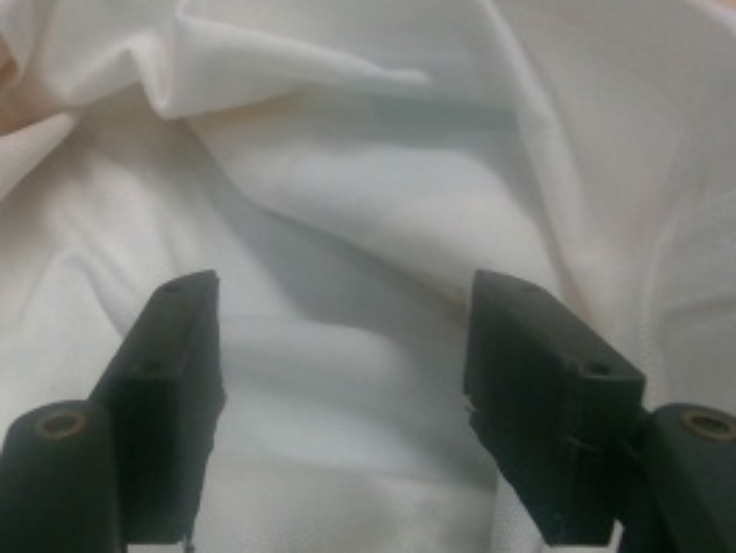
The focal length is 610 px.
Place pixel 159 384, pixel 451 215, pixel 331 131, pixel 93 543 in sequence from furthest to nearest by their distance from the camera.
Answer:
pixel 331 131, pixel 451 215, pixel 159 384, pixel 93 543

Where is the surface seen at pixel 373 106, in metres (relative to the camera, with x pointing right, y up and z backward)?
(0.001, 0.053, -0.190)

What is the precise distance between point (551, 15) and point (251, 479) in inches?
5.86

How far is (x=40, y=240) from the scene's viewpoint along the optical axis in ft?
0.66

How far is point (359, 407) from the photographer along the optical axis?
17.3 cm

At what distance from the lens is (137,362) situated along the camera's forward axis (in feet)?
0.24

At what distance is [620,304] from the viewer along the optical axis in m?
0.15

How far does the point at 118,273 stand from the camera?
18.8 cm

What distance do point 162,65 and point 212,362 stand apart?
13.3 cm

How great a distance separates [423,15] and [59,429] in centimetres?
15.2

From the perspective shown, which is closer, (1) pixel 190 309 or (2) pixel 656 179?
(1) pixel 190 309

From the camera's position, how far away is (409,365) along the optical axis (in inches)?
6.89

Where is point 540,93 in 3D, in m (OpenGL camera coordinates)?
(0.044, 0.048, -0.165)

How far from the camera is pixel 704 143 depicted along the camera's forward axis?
14.6 cm

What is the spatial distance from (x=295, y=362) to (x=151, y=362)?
4.25 inches

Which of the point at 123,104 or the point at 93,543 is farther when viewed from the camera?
the point at 123,104

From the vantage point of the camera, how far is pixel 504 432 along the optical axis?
0.09 m

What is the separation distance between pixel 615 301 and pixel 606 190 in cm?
3.3

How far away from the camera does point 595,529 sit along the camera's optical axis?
0.08m

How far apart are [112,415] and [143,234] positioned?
141 mm

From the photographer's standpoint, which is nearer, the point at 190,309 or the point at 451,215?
the point at 190,309

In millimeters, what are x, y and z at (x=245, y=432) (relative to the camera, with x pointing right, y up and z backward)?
(-36, -45, -171)

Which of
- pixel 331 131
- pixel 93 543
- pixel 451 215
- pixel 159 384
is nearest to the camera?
pixel 93 543
